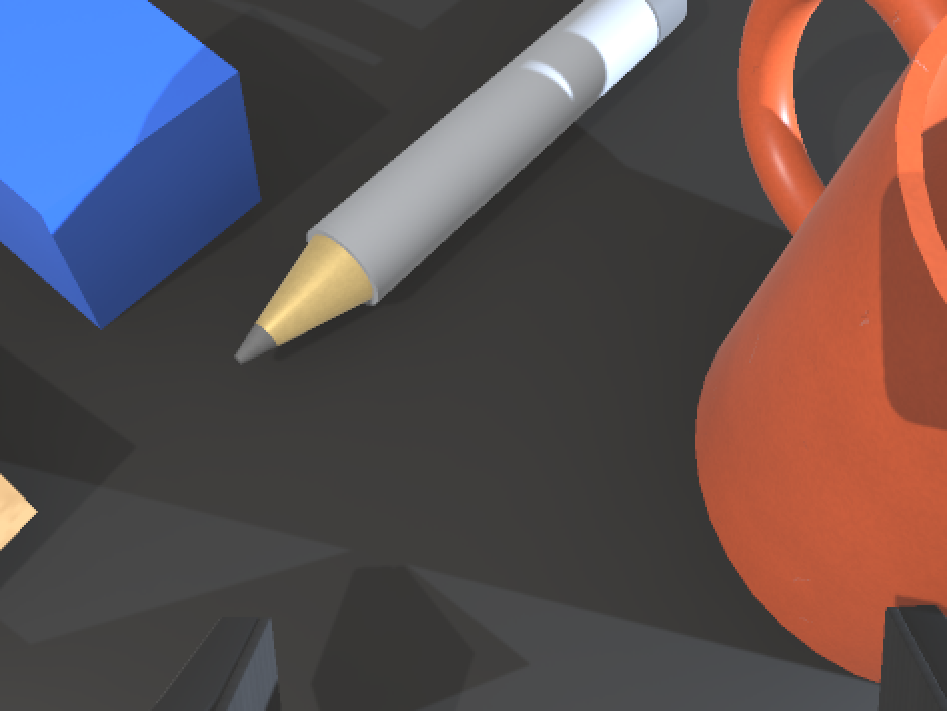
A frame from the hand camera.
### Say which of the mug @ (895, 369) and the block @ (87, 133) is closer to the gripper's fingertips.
The mug.

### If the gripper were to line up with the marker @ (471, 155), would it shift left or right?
Left.

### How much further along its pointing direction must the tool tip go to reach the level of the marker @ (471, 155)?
Roughly 0.069 metres.

